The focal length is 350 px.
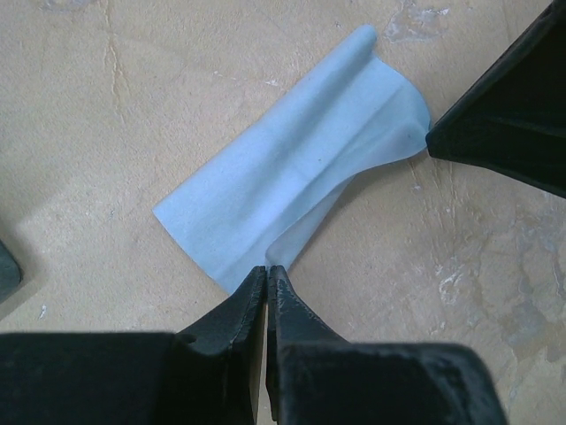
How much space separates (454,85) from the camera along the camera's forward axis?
17.9cm

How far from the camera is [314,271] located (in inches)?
6.68

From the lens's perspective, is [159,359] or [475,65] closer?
[159,359]

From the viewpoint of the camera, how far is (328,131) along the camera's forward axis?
0.17 meters

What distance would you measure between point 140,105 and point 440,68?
15.5 cm

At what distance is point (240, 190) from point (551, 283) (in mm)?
167

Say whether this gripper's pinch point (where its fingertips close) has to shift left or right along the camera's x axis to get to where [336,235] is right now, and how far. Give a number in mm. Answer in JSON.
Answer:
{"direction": "right", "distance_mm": 33}

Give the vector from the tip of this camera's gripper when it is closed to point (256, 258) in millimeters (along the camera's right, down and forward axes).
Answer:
(-6, -4, 16)

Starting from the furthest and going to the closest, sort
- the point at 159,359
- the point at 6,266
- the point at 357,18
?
the point at 357,18, the point at 6,266, the point at 159,359

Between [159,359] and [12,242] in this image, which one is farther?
[12,242]

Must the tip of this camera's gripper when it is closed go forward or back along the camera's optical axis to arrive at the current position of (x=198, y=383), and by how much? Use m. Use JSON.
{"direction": "back", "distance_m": 0.103}

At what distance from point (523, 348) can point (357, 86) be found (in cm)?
15.9

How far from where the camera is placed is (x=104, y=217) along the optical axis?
0.16 m

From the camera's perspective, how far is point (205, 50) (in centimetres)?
17.1

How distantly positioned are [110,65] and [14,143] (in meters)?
0.06

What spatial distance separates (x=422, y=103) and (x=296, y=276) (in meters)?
0.11

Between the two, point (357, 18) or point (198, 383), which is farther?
point (357, 18)

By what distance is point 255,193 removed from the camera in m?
0.17

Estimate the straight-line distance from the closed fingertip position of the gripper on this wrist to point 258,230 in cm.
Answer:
2.5

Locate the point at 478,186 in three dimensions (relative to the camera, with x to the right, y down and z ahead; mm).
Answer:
(99, -15, 177)

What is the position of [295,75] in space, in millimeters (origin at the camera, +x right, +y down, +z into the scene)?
(4, -71, 174)

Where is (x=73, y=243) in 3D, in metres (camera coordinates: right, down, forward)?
(-0.102, 0.013, 0.163)

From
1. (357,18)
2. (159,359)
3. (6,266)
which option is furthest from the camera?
(357,18)

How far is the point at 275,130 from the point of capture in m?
0.17

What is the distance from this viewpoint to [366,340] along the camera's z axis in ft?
0.56

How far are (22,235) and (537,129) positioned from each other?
0.22 m

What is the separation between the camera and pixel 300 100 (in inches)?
6.61
